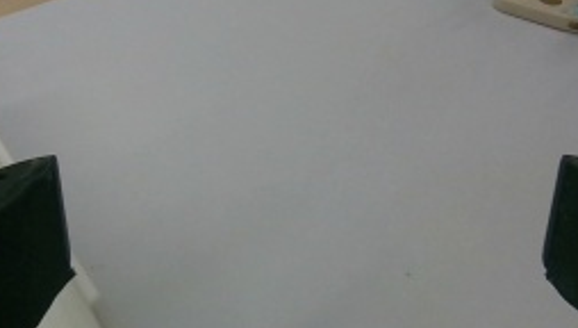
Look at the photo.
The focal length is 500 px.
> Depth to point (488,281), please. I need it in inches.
About 8.8 inches
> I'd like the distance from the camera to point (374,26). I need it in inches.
About 15.1 inches
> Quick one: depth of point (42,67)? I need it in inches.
About 12.9 inches
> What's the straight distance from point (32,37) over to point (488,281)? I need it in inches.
About 13.5 inches
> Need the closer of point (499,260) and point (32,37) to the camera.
Point (499,260)
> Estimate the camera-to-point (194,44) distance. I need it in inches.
About 14.0 inches
